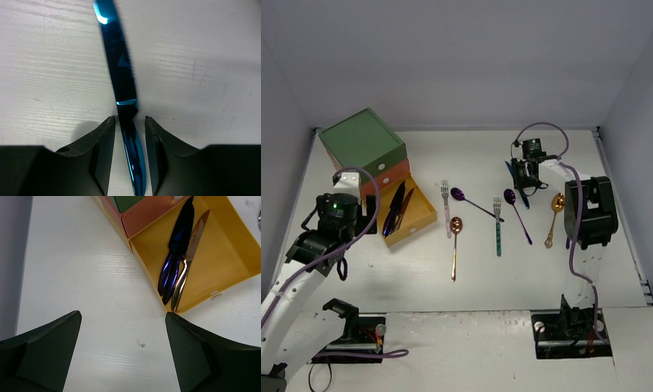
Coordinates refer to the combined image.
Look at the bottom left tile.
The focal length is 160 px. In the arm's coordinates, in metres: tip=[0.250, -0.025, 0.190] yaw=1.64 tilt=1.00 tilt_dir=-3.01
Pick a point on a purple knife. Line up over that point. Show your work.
Purple knife: pixel (175, 257)
Going straight down, the gripper lands at: (134, 315)
Offset right in the picture ≈ 0.082 m
Offset up in the picture ≈ 0.116 m
Picture right, in the arm's axes = (cos(yaw), sin(yaw)) = (cos(1.64), sin(1.64)) = (-0.069, 0.998)
Picture up, in the arm's axes = (-sin(yaw), cos(yaw)) = (-0.998, -0.069)
Move = offset right × picture right + offset up × picture up = 0.082 × (-0.069, 0.998) + 0.116 × (-0.998, -0.069) = (-0.121, 0.074) m
New position = tip + move = (0.250, -0.025) + (-0.121, 0.074) = (0.129, 0.049) m
Distance to move = √((-0.121)² + 0.074²) = 0.142 m
Lined up before moving (within 0.02 m)? 0.142 ≥ 0.02, so no
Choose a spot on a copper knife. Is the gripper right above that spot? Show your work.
Copper knife: pixel (188, 265)
Going straight down, the gripper lands at: (134, 315)
Offset right in the picture ≈ 0.108 m
Offset up in the picture ≈ 0.099 m
Picture right, in the arm's axes = (cos(yaw), sin(yaw)) = (cos(1.64), sin(1.64)) = (-0.069, 0.998)
Picture up, in the arm's axes = (-sin(yaw), cos(yaw)) = (-0.998, -0.069)
Move = offset right × picture right + offset up × picture up = 0.108 × (-0.069, 0.998) + 0.099 × (-0.998, -0.069) = (-0.106, 0.101) m
New position = tip + move = (0.250, -0.025) + (-0.106, 0.101) = (0.144, 0.076) m
Distance to move = √((-0.106)² + 0.101²) = 0.146 m
Lined up (within 0.02 m)? 0.146 ≥ 0.02, so no
